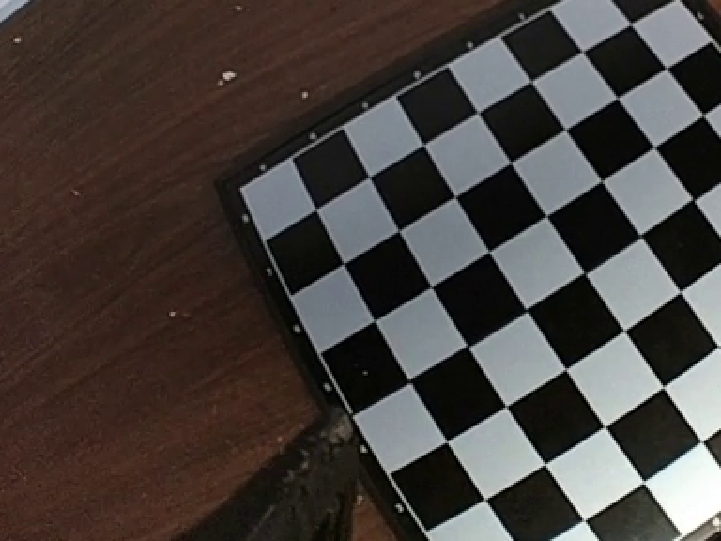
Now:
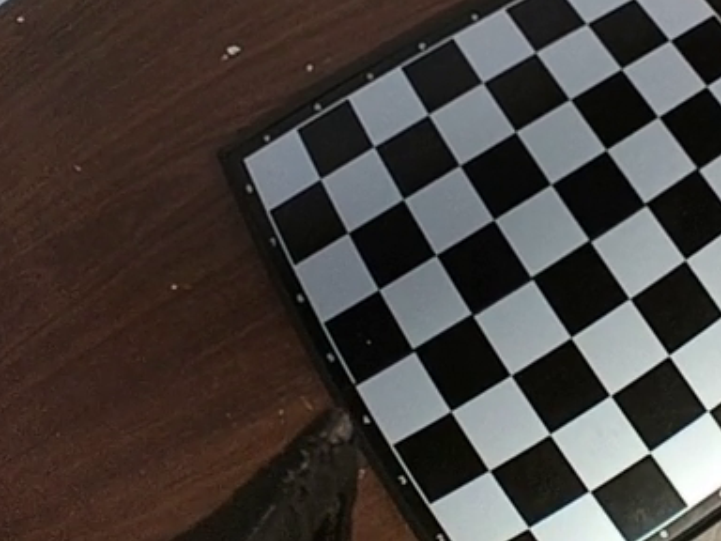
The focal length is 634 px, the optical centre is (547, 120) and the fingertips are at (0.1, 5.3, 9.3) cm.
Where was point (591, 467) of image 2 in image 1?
[586, 496]
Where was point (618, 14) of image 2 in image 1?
[614, 41]
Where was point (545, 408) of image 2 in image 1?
[540, 439]
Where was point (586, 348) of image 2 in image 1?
[581, 380]
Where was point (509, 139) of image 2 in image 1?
[504, 171]
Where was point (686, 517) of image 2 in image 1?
out of view
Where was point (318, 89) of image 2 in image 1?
[313, 117]
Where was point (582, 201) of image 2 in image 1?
[577, 234]
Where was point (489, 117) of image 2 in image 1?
[484, 148]
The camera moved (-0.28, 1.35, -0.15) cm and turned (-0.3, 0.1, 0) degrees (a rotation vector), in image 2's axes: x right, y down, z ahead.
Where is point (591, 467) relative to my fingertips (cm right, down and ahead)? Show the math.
In image 1: (586, 496)
Lens distortion: too large to triangulate
Depth by eye ≈ 24.7 cm
Right of the camera ≈ 1.9 cm
Down from the camera ≈ 15.0 cm
From the fingertips = (right, down, depth) − fingertips = (1.9, 15.0, 24.7) − (0.1, 5.3, 9.3) = (1.8, 9.7, 15.4) cm
Between the fingers? no
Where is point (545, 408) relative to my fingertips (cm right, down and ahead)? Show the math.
In image 1: (540, 439)
Lens distortion: too large to triangulate
Depth by eye ≈ 25.8 cm
Right of the camera ≈ -0.1 cm
Down from the camera ≈ 12.6 cm
From the fingertips = (right, down, depth) − fingertips = (-0.1, 12.6, 25.8) − (0.1, 5.3, 9.3) = (-0.2, 7.3, 16.5) cm
Between the fingers? no
